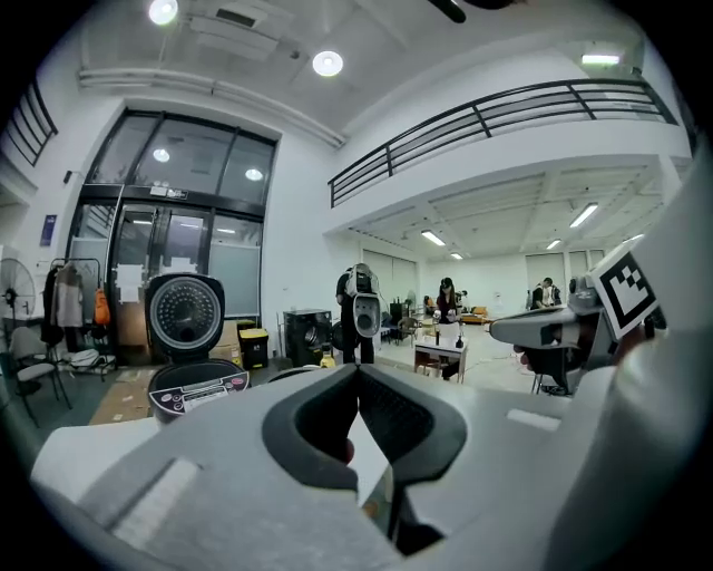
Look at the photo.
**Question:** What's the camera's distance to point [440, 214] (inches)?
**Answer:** It's roughly 114.7 in from the lens.

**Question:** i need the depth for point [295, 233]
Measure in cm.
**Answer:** Around 299.0 cm.

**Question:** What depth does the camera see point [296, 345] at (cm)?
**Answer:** The depth is 213.7 cm.

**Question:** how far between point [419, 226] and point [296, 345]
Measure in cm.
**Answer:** ~347.9 cm

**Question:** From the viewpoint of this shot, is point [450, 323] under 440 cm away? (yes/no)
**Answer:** Yes.

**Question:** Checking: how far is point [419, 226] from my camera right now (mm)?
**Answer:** The camera is 3650 mm from point [419, 226].

